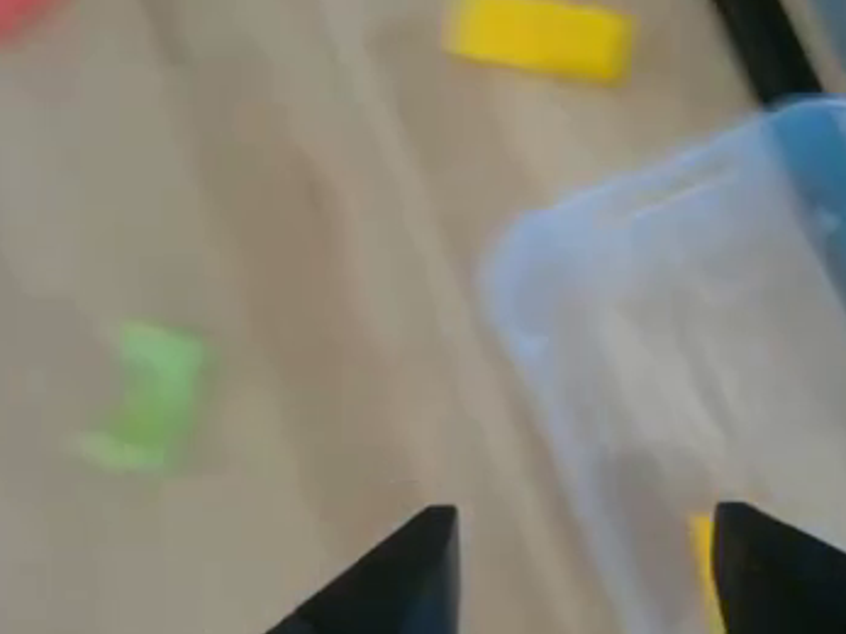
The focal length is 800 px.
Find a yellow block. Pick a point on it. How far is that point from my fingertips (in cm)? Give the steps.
Where the fingertips would meet: at (587, 550), depth ≈ 10.9 cm
Yellow block: at (527, 32), depth ≈ 33.6 cm
Ahead = object depth - fingertip depth = 33.6 - 10.9 = 22.7 cm
Right of the fingertips ≈ -0.3 cm
Down from the fingertips ≈ -18.1 cm
Straight-line distance = √(ahead² + right² + down²) = √(22.7² + (-0.3)² + (-18.1)²) = 29.0 cm
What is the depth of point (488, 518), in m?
0.330
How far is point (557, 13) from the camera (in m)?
0.333
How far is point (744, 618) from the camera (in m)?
0.094
